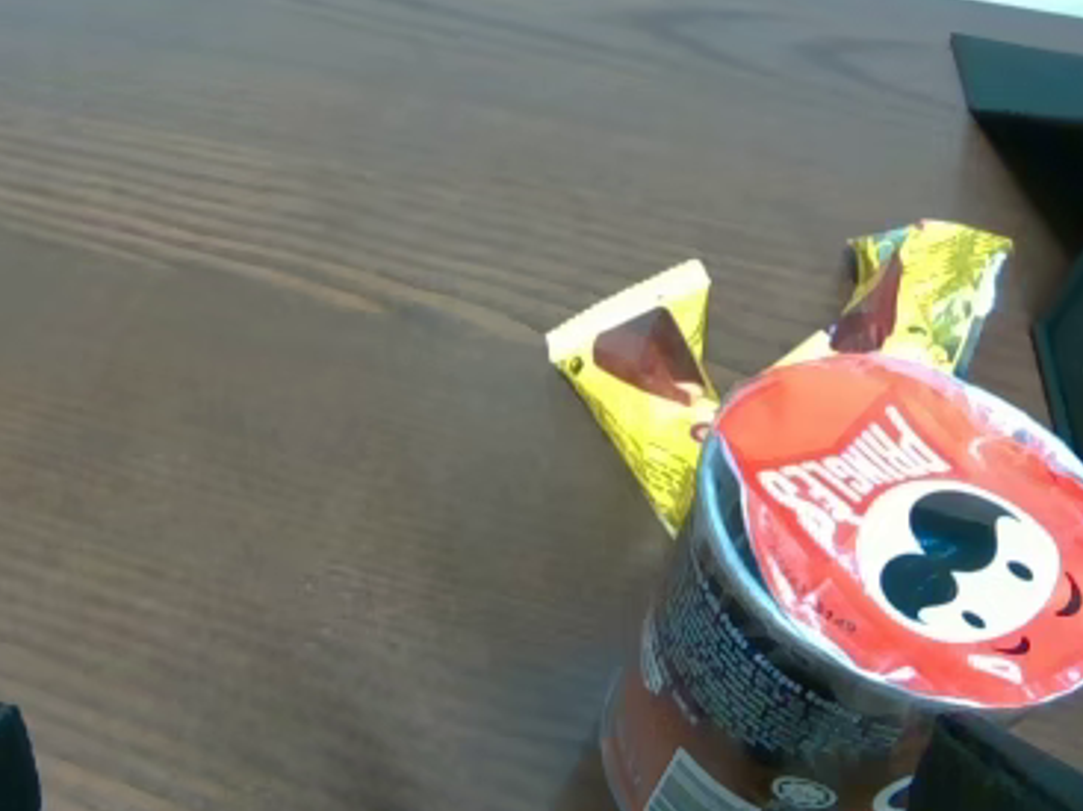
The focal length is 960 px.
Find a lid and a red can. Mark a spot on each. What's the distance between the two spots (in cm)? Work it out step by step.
Lid: pixel (928, 517), depth ≈ 15.5 cm
Red can: pixel (904, 585), depth ≈ 14.5 cm
Difference across the image ≈ 1.2 cm
Depth difference = 15.5 - 14.5 = 1.0 cm
Total distance = sqrt(difference across the image^2 + depth difference^2) = sqrt(1.2^2 + 1.0^2) = 1.6 cm
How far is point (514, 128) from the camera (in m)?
0.410
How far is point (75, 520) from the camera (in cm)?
26.2
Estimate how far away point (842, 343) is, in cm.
28.8
